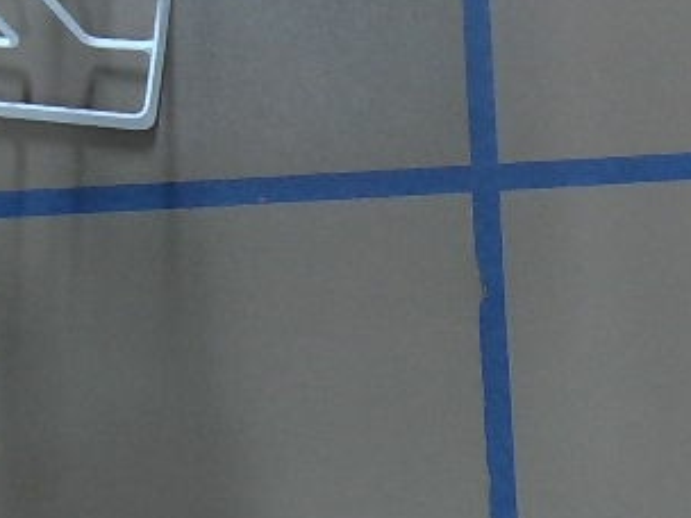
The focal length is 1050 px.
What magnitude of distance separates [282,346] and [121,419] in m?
0.064

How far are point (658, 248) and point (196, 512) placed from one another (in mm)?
191

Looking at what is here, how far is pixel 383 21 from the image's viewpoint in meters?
0.396

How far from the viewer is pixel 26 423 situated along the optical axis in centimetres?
37.3

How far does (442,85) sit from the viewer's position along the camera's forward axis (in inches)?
15.46

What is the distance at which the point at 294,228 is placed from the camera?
38.4cm

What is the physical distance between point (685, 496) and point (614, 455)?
2.8cm

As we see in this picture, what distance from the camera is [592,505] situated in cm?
37.1

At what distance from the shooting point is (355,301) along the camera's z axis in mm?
381

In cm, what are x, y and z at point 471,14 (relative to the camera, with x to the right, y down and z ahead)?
(4.6, -8.9, 39.7)

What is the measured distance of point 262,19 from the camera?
39.6 cm

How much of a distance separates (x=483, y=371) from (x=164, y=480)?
12.1 cm

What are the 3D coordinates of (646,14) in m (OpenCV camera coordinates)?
(0.109, -0.088, 0.397)

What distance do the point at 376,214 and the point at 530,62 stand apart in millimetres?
79

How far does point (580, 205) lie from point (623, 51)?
59mm

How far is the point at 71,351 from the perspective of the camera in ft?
1.237

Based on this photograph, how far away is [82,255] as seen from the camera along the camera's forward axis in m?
0.382

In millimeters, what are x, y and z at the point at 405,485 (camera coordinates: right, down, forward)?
(22, 81, 372)
